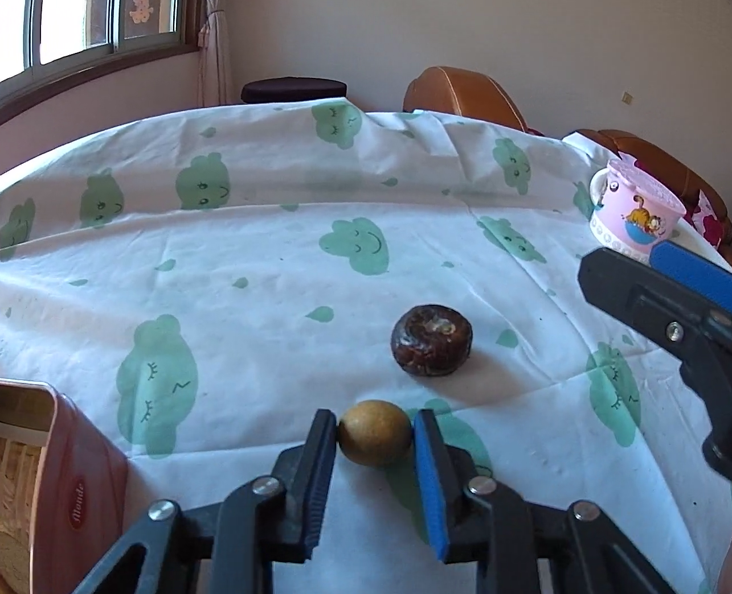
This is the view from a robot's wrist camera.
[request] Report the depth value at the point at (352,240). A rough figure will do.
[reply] 0.23 m, roughly.
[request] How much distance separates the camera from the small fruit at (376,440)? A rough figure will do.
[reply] Its depth is about 0.11 m.
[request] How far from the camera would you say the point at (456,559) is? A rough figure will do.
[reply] 0.06 m from the camera.
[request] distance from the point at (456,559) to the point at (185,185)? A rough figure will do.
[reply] It comes to 0.28 m.
